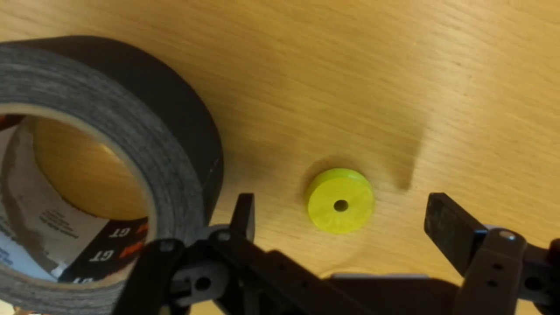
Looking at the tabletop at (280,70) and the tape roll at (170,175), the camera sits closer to the tape roll.
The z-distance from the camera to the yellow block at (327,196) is 16.6 centimetres.
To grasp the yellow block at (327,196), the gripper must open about 3.5 centimetres.
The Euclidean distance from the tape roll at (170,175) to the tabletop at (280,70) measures 7.0 centimetres.
